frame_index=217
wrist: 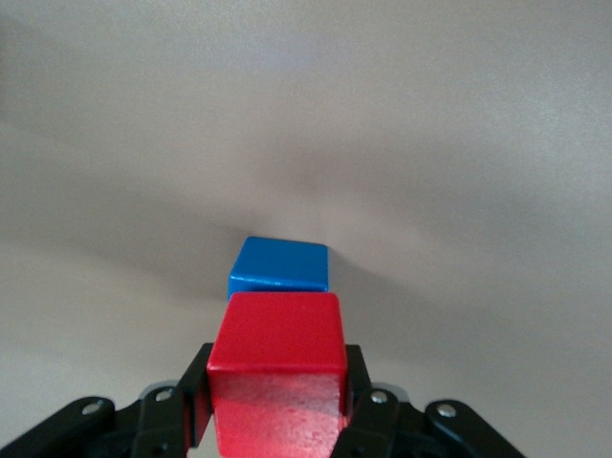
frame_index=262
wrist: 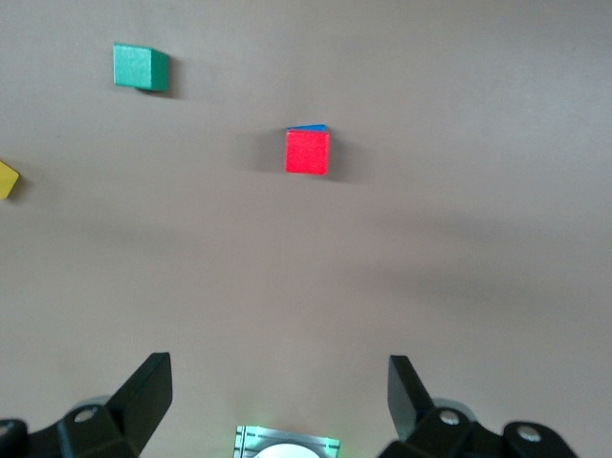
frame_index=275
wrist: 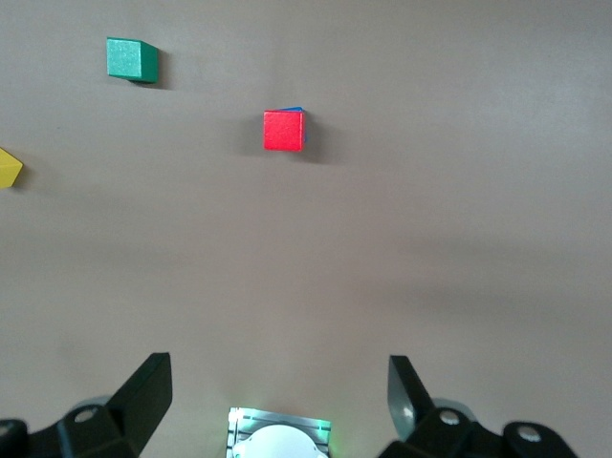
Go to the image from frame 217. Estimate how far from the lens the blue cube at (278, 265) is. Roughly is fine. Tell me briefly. About 197 mm.
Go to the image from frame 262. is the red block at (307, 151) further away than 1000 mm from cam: no
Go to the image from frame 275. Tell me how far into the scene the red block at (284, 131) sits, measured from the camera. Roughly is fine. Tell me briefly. About 474 mm.
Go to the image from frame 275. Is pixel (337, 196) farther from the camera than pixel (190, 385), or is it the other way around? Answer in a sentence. Pixel (190, 385) lies farther out.
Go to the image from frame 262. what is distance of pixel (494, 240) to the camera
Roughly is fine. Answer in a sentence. Its depth is about 562 mm.
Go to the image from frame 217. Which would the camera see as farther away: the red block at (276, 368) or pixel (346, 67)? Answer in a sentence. That's pixel (346, 67).
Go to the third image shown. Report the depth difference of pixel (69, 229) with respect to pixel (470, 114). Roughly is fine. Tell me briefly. by 84 mm
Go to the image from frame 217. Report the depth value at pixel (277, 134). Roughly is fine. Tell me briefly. Around 200 mm.
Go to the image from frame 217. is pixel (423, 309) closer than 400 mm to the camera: yes
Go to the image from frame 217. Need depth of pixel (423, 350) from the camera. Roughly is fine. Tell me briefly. Close to 253 mm.
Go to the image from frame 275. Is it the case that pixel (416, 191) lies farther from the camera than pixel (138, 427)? yes
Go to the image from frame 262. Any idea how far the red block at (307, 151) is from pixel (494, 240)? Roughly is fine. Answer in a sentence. It comes to 330 mm.
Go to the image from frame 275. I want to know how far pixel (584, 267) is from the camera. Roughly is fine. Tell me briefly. Depth: 595 mm.
